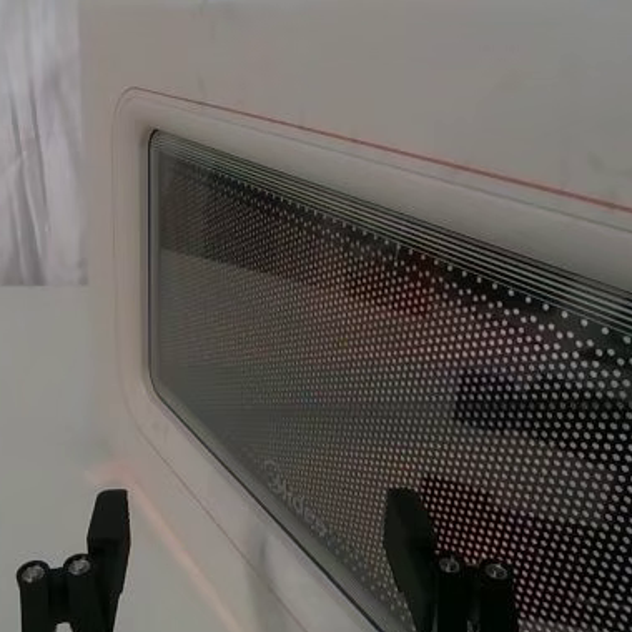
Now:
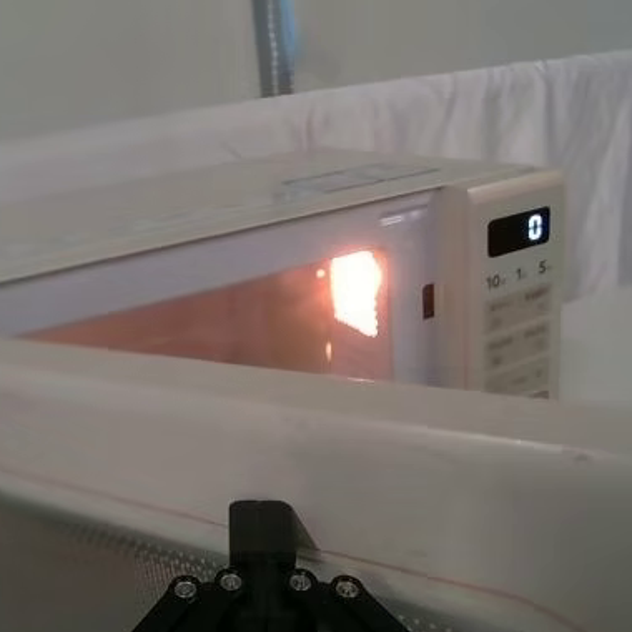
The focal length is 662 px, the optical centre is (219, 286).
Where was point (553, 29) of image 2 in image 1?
out of view
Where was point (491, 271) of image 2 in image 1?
out of view
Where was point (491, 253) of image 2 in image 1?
out of view
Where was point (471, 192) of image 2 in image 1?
out of view
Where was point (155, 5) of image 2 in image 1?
out of view
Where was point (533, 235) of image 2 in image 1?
out of view
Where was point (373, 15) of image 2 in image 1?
out of view
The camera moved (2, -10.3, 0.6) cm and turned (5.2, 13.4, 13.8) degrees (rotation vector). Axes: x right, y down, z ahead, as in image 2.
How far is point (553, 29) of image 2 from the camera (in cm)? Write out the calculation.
Same point in image 1: out of view, so can't triangulate
Depth ≈ 114.3 cm
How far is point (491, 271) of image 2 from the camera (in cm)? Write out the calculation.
Same point in image 1: out of view, so can't triangulate
Depth ≈ 41.0 cm
